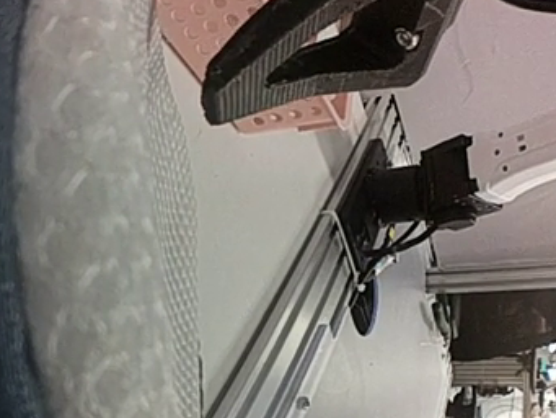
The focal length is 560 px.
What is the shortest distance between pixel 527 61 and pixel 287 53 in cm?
65.8

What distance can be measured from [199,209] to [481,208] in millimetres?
316

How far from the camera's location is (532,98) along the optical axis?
0.70 metres

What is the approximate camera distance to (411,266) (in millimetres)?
808

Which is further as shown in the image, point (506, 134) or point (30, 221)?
point (506, 134)

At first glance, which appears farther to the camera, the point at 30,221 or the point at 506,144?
the point at 506,144

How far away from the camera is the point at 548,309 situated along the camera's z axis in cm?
194.8

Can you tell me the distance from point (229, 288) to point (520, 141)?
31.1 centimetres

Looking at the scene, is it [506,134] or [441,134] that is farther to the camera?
[441,134]

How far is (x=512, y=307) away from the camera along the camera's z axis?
2.01m

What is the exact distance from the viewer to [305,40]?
0.409 ft

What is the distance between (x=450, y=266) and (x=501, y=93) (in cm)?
30.3

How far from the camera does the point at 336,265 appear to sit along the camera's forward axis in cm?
54.5

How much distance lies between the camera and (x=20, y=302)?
0.136 ft

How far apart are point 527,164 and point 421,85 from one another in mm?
294

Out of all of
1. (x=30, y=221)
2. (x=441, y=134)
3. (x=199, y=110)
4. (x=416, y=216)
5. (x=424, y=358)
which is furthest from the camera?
(x=424, y=358)

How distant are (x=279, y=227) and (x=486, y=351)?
1909 millimetres

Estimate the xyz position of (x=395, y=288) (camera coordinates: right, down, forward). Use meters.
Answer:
(0.156, 0.101, 0.723)

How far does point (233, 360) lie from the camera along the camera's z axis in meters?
0.38

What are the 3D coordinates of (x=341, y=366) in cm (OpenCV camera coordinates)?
(6.6, 15.3, 53.7)

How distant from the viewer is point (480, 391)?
2.77m

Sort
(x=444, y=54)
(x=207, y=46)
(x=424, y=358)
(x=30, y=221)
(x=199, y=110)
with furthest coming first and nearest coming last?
(x=424, y=358) > (x=444, y=54) > (x=199, y=110) > (x=207, y=46) > (x=30, y=221)

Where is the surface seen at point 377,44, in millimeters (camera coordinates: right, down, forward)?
(30, -48, 160)
